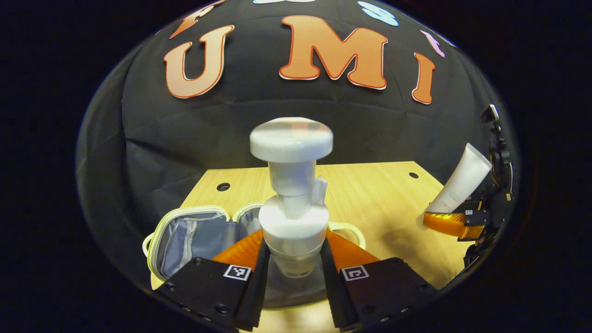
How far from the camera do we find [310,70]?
347 millimetres

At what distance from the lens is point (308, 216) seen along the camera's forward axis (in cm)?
9.0

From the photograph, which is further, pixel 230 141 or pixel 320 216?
pixel 230 141

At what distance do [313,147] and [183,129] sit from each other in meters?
0.565

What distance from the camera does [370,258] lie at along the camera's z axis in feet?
0.251

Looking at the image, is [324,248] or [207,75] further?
[207,75]

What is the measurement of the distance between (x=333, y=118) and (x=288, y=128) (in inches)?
18.32

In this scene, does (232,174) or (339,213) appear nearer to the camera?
(339,213)

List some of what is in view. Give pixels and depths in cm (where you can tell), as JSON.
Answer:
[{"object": "white tube", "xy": [462, 182]}, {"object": "pump bottle", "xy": [292, 203], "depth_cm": 8.0}, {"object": "open suitcase", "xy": [194, 236], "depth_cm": 25.7}, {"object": "table", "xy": [369, 194], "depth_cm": 45.5}]

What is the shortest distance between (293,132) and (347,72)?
47.8 centimetres

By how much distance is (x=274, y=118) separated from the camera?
0.447 metres

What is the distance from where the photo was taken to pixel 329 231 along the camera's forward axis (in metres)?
0.132

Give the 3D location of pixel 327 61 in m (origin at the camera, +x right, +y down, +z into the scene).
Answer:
(0.096, -0.368, 0.326)

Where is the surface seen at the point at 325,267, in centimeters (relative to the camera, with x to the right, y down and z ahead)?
(2.1, 7.8, 7.9)

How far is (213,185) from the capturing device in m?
0.514

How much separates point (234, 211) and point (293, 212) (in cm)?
38.4

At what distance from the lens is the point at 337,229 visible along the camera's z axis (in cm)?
29.0

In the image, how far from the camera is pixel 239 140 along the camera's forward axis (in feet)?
1.596
